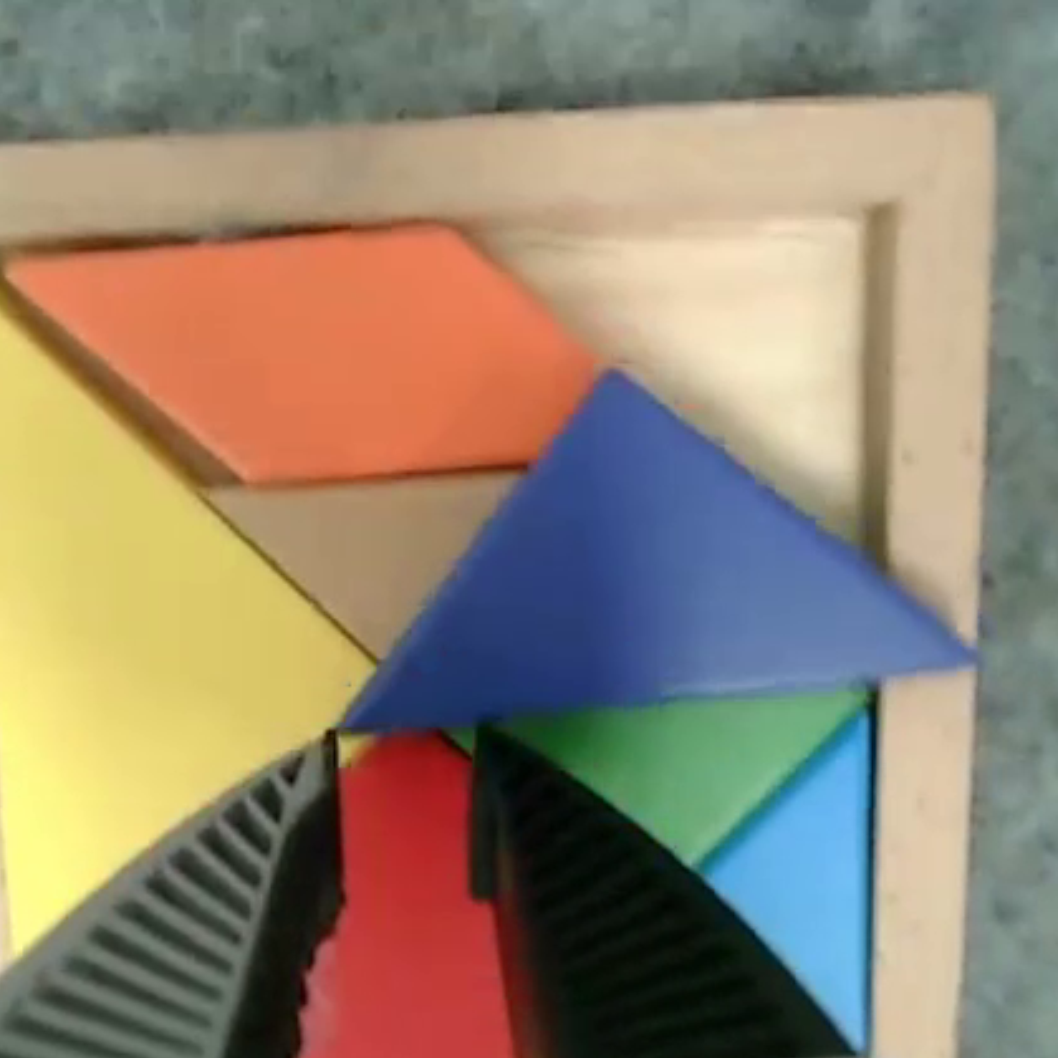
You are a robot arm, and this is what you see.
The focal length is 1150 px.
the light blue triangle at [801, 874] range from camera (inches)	5.0
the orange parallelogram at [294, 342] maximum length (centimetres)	5.0
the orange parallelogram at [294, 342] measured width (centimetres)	2.6
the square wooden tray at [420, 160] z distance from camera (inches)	4.7
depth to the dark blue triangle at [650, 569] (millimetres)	120
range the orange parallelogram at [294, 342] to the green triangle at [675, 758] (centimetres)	6.1
